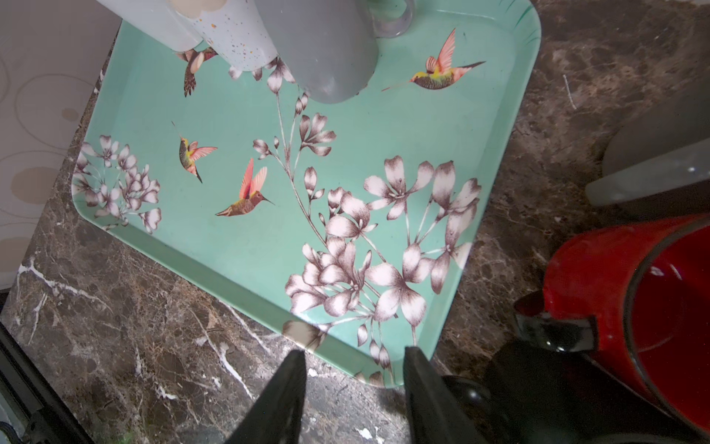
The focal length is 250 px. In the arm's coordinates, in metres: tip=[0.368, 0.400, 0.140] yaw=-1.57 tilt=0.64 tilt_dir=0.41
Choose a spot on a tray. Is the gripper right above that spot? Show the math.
Tray: pixel (237, 261)
Spot straight below the gripper: (393, 300)
Offset right in the picture ≈ -0.155 m
Offset up in the picture ≈ 0.029 m
Picture right, in the arm's axes = (cos(yaw), sin(yaw)) = (cos(-1.57), sin(-1.57)) = (0.001, -1.000)
Picture up, in the arm's axes = (-sin(yaw), cos(yaw)) = (1.000, 0.001)
Move = offset right × picture right + offset up × picture up = -0.155 × (0.001, -1.000) + 0.029 × (1.000, 0.001) = (0.029, 0.155) m
Goal = tip + move = (0.368, 0.400) + (0.029, 0.155) = (0.397, 0.555) m
Distance to move = √(0.029² + 0.155²) = 0.158 m
Lined up (within 0.02 m)? 0.158 ≥ 0.02, so no
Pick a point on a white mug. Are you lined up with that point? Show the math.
White mug: pixel (154, 19)
Spot straight below the gripper: (393, 300)
Offset right in the picture ≈ -0.221 m
Offset up in the picture ≈ 0.251 m
Picture right, in the arm's axes = (cos(yaw), sin(yaw)) = (cos(-1.57), sin(-1.57)) = (0.001, -1.000)
Picture up, in the arm's axes = (-sin(yaw), cos(yaw)) = (1.000, 0.001)
Move = offset right × picture right + offset up × picture up = -0.221 × (0.001, -1.000) + 0.251 × (1.000, 0.001) = (0.251, 0.221) m
Goal = tip + move = (0.368, 0.400) + (0.251, 0.221) = (0.619, 0.621) m
Distance to move = √(0.251² + 0.221²) = 0.334 m
Lined up (within 0.02 m)? 0.334 ≥ 0.02, so no
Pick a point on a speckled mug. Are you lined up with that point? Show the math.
Speckled mug: pixel (237, 34)
Spot straight below the gripper: (393, 300)
Offset right in the picture ≈ -0.125 m
Offset up in the picture ≈ 0.216 m
Picture right, in the arm's axes = (cos(yaw), sin(yaw)) = (cos(-1.57), sin(-1.57)) = (0.001, -1.000)
Picture up, in the arm's axes = (-sin(yaw), cos(yaw)) = (1.000, 0.001)
Move = offset right × picture right + offset up × picture up = -0.125 × (0.001, -1.000) + 0.216 × (1.000, 0.001) = (0.216, 0.125) m
Goal = tip + move = (0.368, 0.400) + (0.216, 0.125) = (0.584, 0.525) m
Distance to move = √(0.216² + 0.125²) = 0.250 m
Lined up (within 0.02 m)? 0.250 ≥ 0.02, so no
